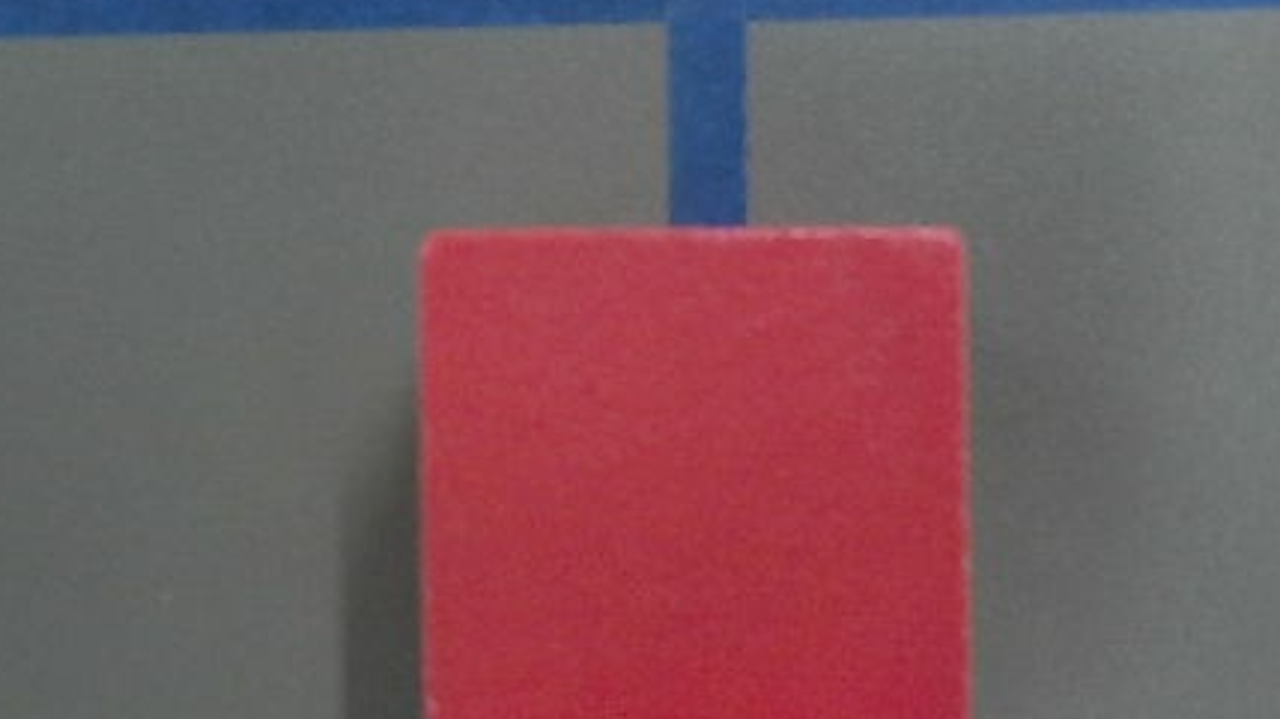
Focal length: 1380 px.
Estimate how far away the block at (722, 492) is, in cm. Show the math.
Actual span ≈ 5.1 cm
Edges: (425, 492), (965, 492)
Span in pixels = 965 − 425 = 540 px
Depth = focal length × actual span ÷ span in pixels = 1380 × 5.1 ÷ 540 = 13.0 cm
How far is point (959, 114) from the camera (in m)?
0.176
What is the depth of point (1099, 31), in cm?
17.4
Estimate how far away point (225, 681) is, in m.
0.183
